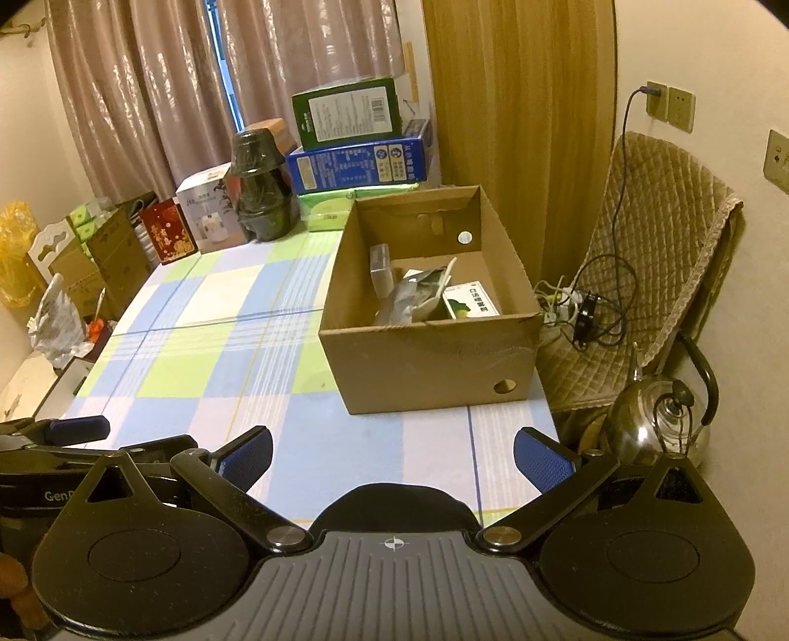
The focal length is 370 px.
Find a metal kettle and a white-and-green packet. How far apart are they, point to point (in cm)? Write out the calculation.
Metal kettle: pixel (656, 419), depth ≈ 50.2 cm
White-and-green packet: pixel (471, 303), depth ≈ 44.6 cm
Offset in the image plane ≈ 39.9 cm
Depth offset = 50.2 - 44.6 = 5.6 cm
Straight-line distance = √(offset in the image plane² + depth offset²) = √(39.9² + 5.6²) = 40.3 cm
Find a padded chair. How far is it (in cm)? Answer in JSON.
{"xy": [656, 256], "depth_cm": 62.2}
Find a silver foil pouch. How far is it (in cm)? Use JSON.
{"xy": [407, 298], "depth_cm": 42.1}
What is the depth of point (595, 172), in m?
0.826
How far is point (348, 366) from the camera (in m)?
0.364
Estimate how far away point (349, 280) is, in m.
0.467
